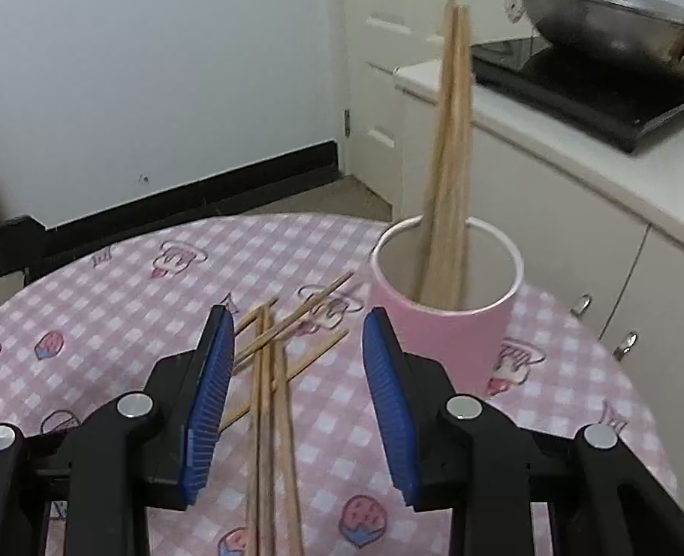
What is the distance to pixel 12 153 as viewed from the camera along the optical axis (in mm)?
1245

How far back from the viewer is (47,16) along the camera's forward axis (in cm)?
105.5

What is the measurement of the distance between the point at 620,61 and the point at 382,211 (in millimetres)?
1295

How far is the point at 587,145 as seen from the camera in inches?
16.49

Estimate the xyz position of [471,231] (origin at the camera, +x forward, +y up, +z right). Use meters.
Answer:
(0.262, 0.025, 0.076)

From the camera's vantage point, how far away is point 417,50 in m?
1.229

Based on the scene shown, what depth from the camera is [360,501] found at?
247mm

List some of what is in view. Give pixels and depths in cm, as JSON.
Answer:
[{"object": "white counter", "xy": [673, 181], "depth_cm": 36.6}, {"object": "lidded wok", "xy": [612, 22], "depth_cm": 38.8}, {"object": "pink checked cloth", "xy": [118, 307], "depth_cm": 36.3}, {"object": "pink cup", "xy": [439, 338], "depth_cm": 21.9}]

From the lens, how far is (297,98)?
168.3cm

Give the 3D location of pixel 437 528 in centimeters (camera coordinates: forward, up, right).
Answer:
(23.1, -14.2, 5.6)

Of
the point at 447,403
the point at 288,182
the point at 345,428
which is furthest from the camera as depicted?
the point at 288,182

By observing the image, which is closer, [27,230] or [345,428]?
[27,230]

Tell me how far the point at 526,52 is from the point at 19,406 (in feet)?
2.237

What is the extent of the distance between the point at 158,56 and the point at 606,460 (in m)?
1.612

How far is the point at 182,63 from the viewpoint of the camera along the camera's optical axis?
54.64 inches

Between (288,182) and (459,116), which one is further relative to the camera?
(288,182)

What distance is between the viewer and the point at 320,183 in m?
1.861

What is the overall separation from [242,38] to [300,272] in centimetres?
135.9
